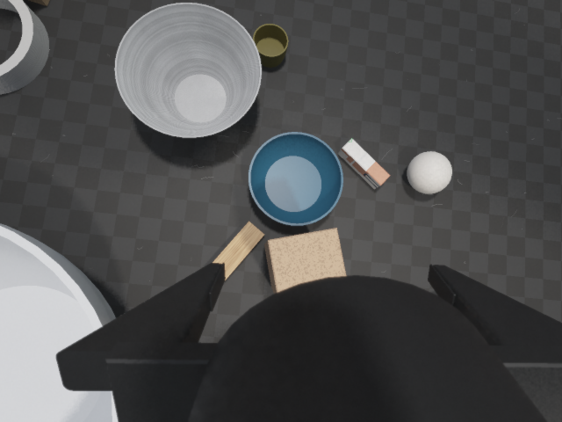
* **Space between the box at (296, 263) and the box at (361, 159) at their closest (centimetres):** 7.6 cm
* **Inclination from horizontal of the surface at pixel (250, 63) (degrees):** 60 deg
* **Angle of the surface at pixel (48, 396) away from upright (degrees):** 90 deg
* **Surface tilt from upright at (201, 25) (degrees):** 30 deg
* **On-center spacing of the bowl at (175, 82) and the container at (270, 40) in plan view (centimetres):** 8.2 cm
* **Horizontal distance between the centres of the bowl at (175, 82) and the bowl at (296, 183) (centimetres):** 12.0 cm
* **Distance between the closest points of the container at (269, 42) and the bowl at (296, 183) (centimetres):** 7.6 cm
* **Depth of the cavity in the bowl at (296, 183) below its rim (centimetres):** 2.5 cm
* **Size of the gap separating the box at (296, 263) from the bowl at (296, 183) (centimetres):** 1.0 cm
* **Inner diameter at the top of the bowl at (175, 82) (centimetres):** 11.2 cm
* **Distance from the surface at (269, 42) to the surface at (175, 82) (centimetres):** 9.9 cm
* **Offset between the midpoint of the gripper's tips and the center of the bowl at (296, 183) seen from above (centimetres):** 7.2 cm
